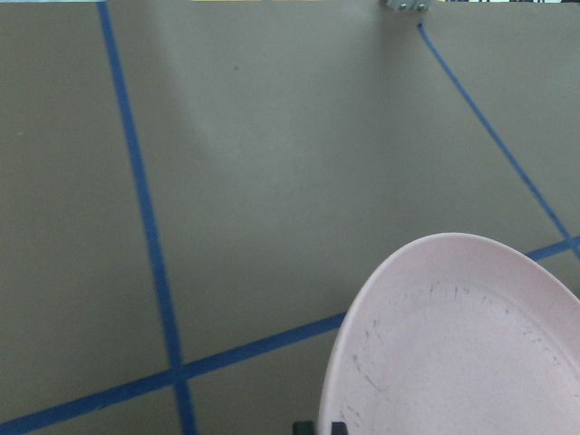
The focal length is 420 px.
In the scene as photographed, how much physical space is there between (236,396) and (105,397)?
8.2 cm

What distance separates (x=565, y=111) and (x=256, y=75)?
1.333ft

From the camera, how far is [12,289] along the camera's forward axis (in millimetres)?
284

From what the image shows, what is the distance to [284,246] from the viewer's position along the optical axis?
1.146 feet

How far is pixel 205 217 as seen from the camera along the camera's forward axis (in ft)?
1.135

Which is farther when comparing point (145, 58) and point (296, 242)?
point (145, 58)

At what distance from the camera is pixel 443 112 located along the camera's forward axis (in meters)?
0.489

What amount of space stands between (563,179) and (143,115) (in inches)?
17.89

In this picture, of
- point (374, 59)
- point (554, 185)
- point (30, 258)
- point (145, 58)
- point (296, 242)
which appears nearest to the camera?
point (30, 258)

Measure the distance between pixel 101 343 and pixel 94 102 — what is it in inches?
8.61

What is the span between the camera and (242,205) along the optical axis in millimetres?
361

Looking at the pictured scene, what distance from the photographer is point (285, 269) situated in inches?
13.34

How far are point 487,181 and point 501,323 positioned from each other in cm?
23.5

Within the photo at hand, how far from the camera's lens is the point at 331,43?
19.97 inches

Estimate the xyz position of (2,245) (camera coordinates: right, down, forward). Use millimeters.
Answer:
(-204, 18, 297)

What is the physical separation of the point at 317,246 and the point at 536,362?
0.575ft

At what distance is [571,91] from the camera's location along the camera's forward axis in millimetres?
576

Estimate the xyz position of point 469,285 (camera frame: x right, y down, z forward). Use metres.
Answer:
(0.104, 0.038, 0.245)

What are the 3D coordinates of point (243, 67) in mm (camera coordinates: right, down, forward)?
(-50, -163, 449)

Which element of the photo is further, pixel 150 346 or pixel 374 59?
pixel 374 59

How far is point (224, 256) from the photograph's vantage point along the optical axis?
0.332m

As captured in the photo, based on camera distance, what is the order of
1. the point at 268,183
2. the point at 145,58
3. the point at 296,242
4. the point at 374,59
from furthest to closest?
the point at 374,59 → the point at 145,58 → the point at 268,183 → the point at 296,242
